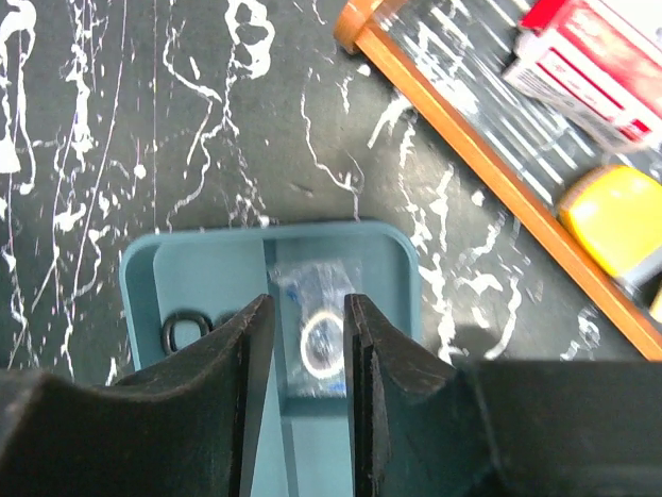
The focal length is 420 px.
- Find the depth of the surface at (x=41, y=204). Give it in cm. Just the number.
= 24.4
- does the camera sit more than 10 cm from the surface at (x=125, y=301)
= Yep.
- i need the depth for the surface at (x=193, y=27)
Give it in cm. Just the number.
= 22.0
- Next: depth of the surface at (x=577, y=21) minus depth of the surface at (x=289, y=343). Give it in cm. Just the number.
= -7.7
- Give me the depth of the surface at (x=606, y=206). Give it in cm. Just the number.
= 19.8
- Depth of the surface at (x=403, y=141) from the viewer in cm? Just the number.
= 22.3
